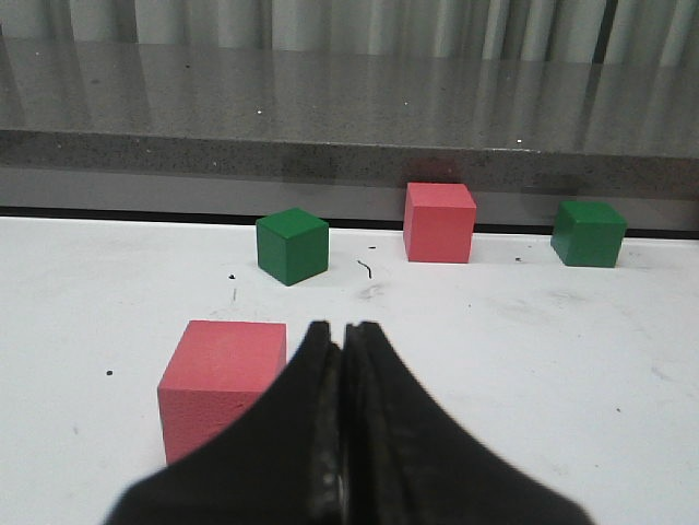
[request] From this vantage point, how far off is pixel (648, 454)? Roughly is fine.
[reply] 33 cm
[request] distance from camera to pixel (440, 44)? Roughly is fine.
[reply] 112 cm
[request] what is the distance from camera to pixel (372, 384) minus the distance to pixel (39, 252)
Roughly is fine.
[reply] -43 cm
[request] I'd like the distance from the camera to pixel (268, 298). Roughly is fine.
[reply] 47 cm
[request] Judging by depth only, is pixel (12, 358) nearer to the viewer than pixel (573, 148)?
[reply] yep
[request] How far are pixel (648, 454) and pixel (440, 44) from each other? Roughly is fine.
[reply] 96 cm
